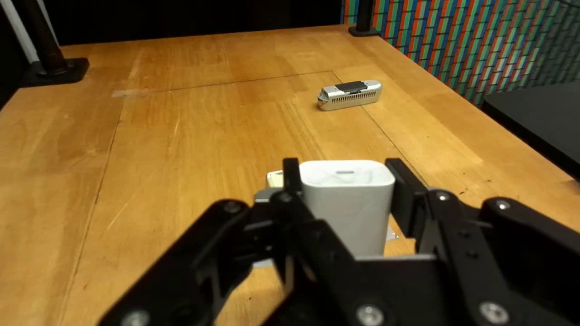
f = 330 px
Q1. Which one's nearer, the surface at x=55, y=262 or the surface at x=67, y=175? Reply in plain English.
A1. The surface at x=55, y=262 is closer.

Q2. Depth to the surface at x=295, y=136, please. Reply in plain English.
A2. I'd estimate 38.6 cm.

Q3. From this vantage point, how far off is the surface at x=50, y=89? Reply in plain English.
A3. 47.8 cm from the camera.

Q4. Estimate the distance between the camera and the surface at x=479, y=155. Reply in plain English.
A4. It's about 35.9 cm away.

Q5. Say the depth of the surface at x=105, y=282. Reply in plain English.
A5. Depth: 24.1 cm.

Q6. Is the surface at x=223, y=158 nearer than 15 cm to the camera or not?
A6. No

